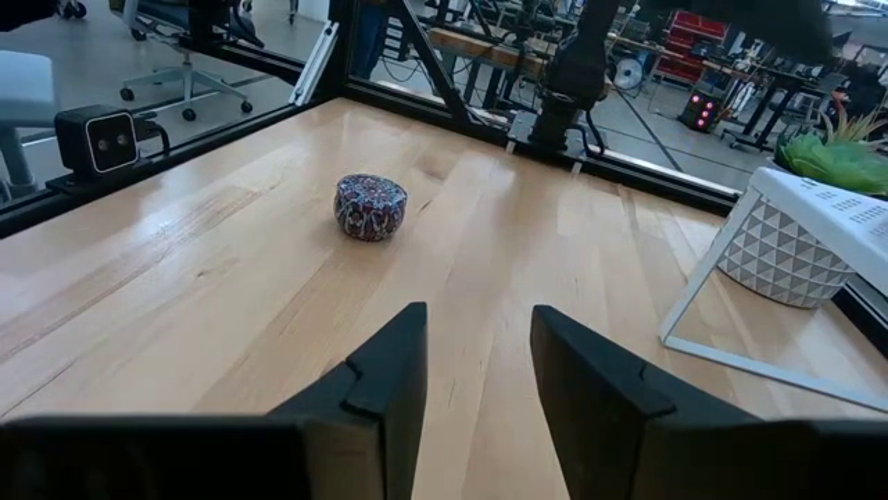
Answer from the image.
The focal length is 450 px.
### need width of the purple patterned disc at (371, 199)
[inches]
2.3

